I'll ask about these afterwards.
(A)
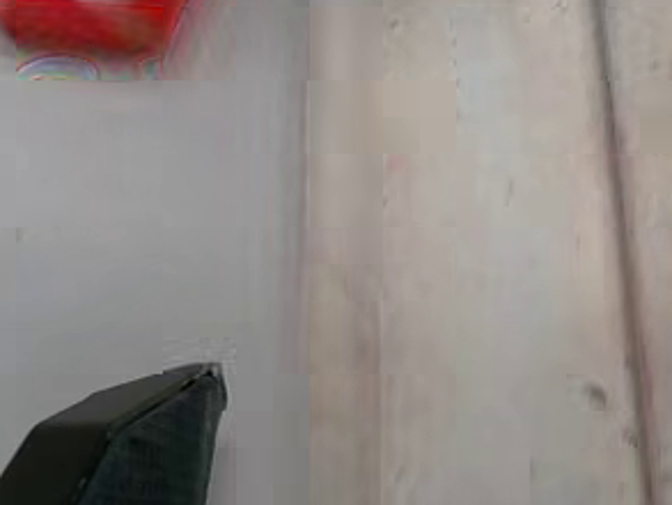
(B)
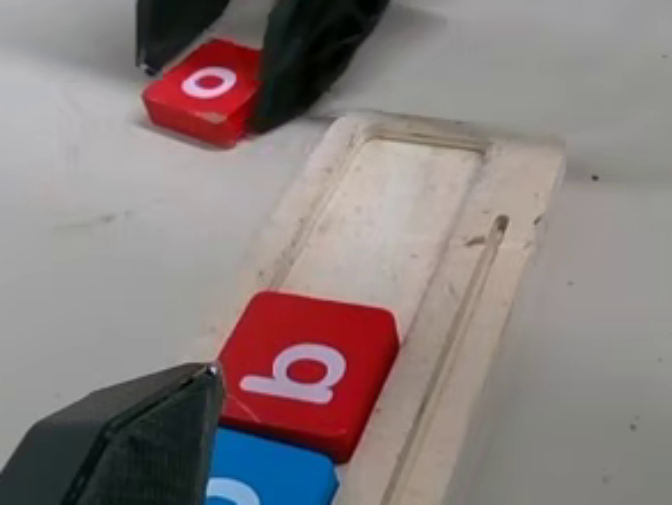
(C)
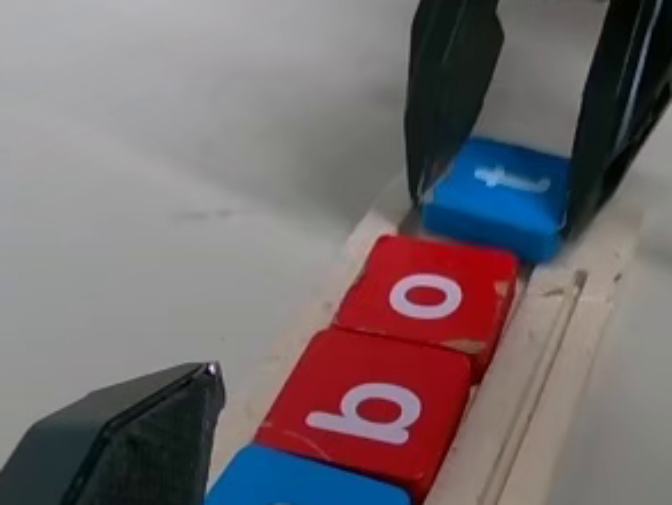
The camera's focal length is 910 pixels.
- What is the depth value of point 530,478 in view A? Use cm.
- The camera is 10.1 centimeters from point 530,478 in view A.
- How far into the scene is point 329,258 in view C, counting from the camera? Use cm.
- Somewhere near 21.0 centimeters.
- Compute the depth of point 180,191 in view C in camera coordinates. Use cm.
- I'd say 23.4 centimeters.
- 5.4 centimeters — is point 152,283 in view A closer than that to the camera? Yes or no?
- No
